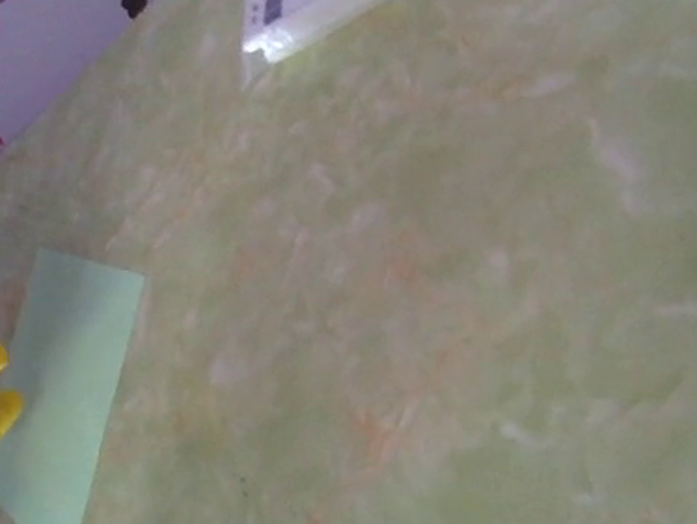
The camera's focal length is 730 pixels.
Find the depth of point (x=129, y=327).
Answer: ~46.9cm
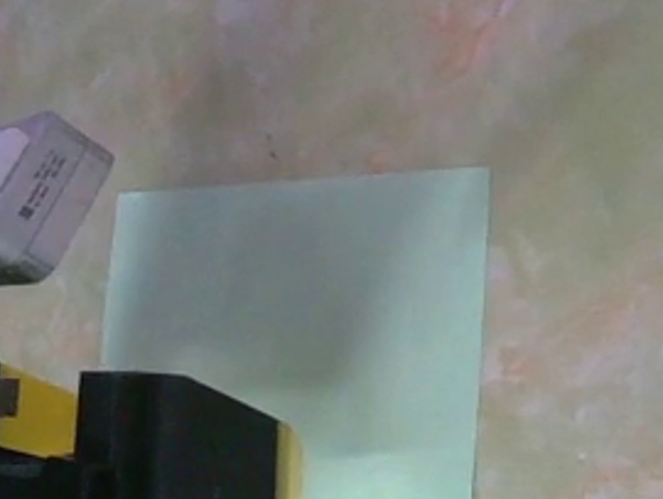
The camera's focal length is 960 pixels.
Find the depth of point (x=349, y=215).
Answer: ~30.6cm
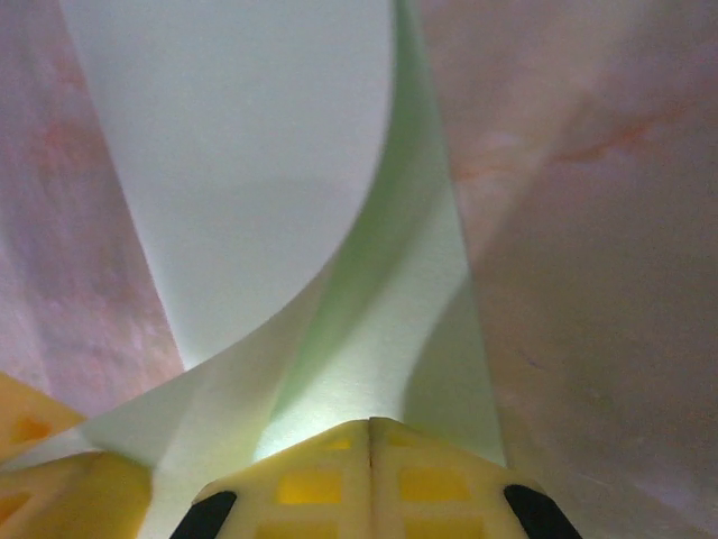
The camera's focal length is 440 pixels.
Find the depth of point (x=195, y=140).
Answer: ~10.0cm
